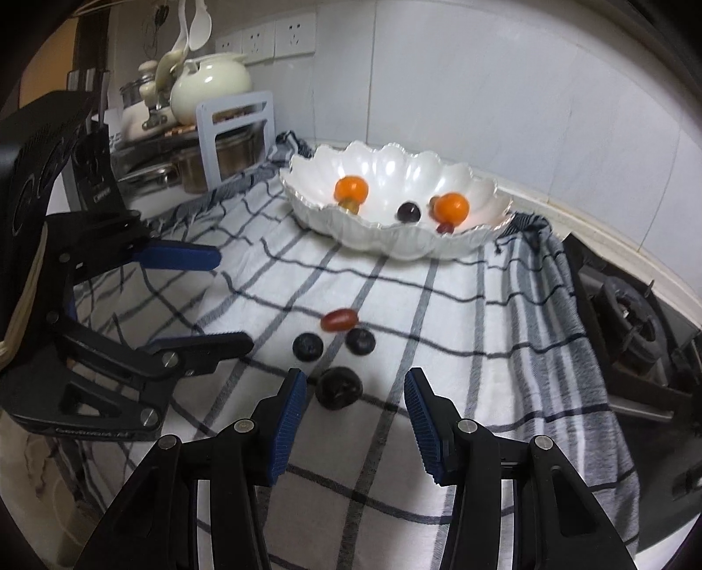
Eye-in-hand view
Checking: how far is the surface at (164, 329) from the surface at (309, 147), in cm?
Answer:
41.7 cm
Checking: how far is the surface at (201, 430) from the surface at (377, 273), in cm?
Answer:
20.5 cm
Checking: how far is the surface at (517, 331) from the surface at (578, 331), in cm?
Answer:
5.8 cm
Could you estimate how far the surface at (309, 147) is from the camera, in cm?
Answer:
45.3 cm
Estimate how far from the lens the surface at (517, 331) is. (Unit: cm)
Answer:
20.0 cm
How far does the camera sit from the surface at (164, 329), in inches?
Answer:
7.8 in
